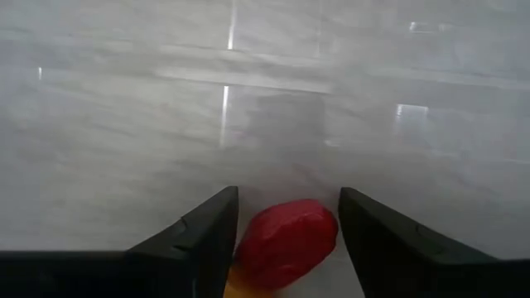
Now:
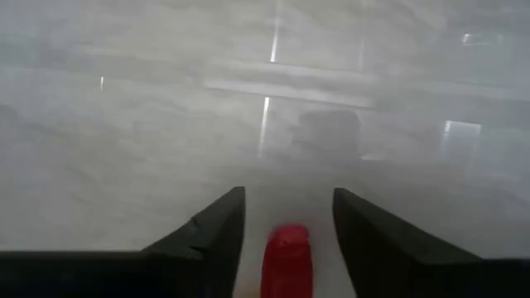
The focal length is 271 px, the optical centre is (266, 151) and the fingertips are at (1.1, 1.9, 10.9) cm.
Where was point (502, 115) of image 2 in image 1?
[449, 96]
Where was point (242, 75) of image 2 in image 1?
[196, 63]
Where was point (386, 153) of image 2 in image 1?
[344, 139]
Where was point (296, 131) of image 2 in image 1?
[257, 119]
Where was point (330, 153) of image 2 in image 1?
[292, 143]
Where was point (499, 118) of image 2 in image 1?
[447, 100]
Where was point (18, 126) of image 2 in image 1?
out of view
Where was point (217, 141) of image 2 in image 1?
[173, 132]
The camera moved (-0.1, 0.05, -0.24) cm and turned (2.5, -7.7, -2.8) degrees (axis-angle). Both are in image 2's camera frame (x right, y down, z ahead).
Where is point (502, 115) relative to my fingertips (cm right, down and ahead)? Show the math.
In image 1: (449, 96)
Lens distortion: small
Corrected for the turn = (449, 96) rotated by (-2.5, 7.7, 2.8) degrees = (509, 114)
Disparity in x = 509 - 502 = 7 px, too small to triangulate
Depth: about 11.1 cm
Right of the camera = (x - centre x) * depth / focal length = (502 - 266) * 11.1 / 271 = 9.7 cm
Down from the camera = (y - centre y) * depth / focal length = (115 - 151) * 11.1 / 271 = -1.5 cm
Offset = (right, down, depth) - fingertips = (9.7, -1.5, 11.1) - (1.1, 1.9, 10.9) = (8.6, -3.4, 0.2) cm
Between the fingers? no
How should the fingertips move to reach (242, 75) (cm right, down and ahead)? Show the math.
In image 1: (196, 63)
Lens distortion: small
Corrected for the turn = (196, 63) rotated by (-2.5, 7.7, 2.8) degrees = (238, 76)
Disparity in x = 238 - 242 = -4 px, too small to triangulate
Depth: about 13.1 cm
Right of the camera = (x - centre x) * depth / focal length = (242 - 266) * 13.1 / 271 = -1.2 cm
Down from the camera = (y - centre y) * depth / focal length = (75 - 151) * 13.1 / 271 = -3.7 cm
Offset = (right, down, depth) - fingertips = (-1.2, -3.7, 13.1) - (1.1, 1.9, 10.9) = (-2.3, -5.6, 2.2) cm
Between the fingers? no
